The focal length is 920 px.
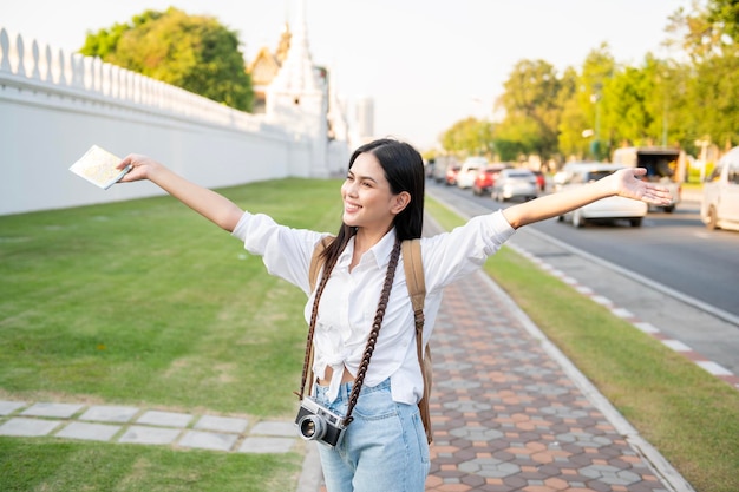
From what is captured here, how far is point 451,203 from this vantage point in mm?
37781

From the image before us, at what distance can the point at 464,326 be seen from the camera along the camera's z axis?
9867 mm

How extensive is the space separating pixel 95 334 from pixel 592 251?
12.4 meters

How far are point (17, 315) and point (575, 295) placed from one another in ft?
23.1

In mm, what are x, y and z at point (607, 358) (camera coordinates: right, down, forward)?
(2140, 1009, 8289)

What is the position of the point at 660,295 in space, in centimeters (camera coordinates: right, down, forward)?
(396, 68, 1255)

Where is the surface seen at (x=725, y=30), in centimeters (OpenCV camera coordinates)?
(1200, -728, 3106)

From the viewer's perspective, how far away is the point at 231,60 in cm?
7612

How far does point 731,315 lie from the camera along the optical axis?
10.9 meters

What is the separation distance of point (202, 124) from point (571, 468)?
32.2m

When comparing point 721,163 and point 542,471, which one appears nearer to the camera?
point 542,471

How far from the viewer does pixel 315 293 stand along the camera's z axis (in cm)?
301

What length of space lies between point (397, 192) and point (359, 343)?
0.50 metres

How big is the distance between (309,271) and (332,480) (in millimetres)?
686

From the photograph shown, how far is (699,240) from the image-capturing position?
803 inches

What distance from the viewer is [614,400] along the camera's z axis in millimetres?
6840

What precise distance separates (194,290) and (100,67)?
15.9m

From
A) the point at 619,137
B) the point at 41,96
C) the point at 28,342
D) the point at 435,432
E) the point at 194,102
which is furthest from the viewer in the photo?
the point at 619,137

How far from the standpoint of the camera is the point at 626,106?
67188 mm

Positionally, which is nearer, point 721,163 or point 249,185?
point 721,163

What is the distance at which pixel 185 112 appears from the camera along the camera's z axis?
112 feet

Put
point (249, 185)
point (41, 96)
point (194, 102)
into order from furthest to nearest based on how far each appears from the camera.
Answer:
point (249, 185), point (194, 102), point (41, 96)
